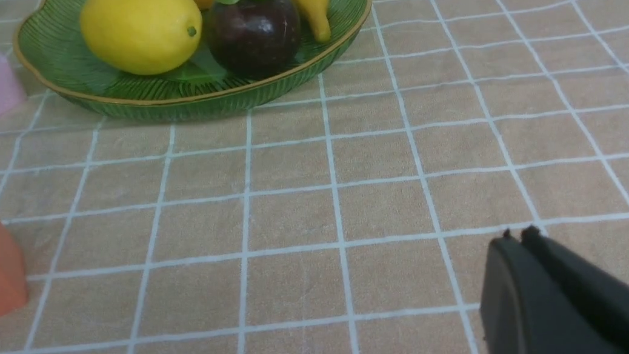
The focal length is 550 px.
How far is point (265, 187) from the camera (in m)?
0.304
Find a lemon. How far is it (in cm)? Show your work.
Position in the image: (139, 16)
Endpoints: (82, 7), (199, 41)
Apparent span = √((199 − 82)² + (41 − 7)²) = 122 px
Physical span ≈ 7.9 cm
Distance from the camera = focal length × physical span ÷ apparent span = 550 × 7.9 ÷ 122 = 35.6 cm
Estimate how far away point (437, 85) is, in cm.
35.6
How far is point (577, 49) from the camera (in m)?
0.369
